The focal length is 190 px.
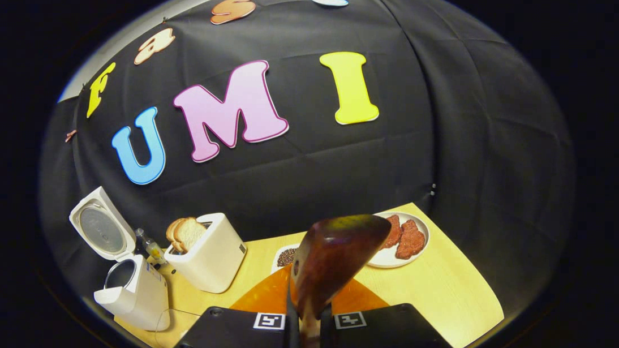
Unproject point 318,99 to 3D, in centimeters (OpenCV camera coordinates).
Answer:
(2.8, -26.7, 53.0)

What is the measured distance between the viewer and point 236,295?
319 millimetres

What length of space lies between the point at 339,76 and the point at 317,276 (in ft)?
2.019

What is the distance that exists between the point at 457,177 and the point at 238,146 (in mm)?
835

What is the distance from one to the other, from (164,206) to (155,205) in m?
0.057

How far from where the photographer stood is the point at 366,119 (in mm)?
564

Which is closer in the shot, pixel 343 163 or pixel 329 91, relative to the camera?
pixel 329 91

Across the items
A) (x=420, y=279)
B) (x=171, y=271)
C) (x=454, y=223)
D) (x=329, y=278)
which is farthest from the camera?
(x=454, y=223)

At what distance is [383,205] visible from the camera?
677 millimetres

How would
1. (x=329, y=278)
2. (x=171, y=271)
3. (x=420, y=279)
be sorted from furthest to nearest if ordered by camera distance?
(x=171, y=271)
(x=420, y=279)
(x=329, y=278)

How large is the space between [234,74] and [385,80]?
51.3 centimetres

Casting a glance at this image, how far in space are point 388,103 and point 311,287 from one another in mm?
661

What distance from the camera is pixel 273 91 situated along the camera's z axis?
506 millimetres

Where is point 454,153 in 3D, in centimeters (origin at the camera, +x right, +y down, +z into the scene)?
(57.2, -10.7, 54.3)

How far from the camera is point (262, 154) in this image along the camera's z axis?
0.560 metres

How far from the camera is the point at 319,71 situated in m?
0.502

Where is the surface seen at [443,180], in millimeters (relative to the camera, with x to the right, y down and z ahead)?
(580, 19, 627)

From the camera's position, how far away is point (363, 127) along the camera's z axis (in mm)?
571

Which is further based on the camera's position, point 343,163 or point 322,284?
point 343,163

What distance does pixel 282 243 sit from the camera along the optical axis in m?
0.504

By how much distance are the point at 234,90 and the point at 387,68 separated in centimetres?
54.4

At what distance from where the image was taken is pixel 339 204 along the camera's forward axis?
645mm

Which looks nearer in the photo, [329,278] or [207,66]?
[329,278]
